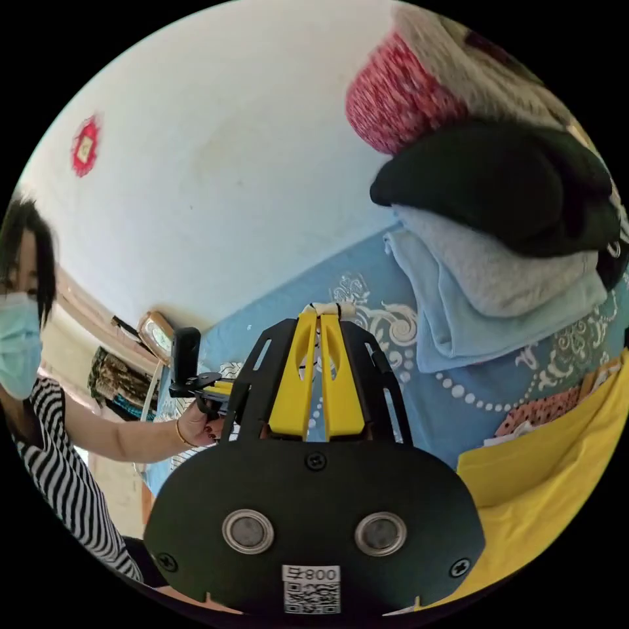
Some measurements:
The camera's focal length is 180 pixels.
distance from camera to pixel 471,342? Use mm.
145
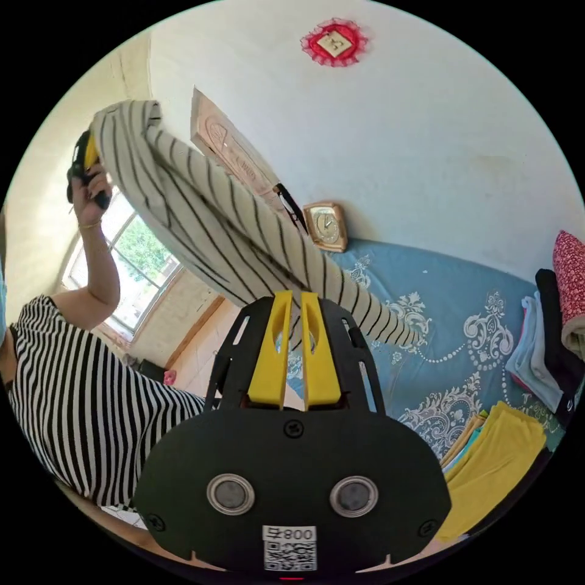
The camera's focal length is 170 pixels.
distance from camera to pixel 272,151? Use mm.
908
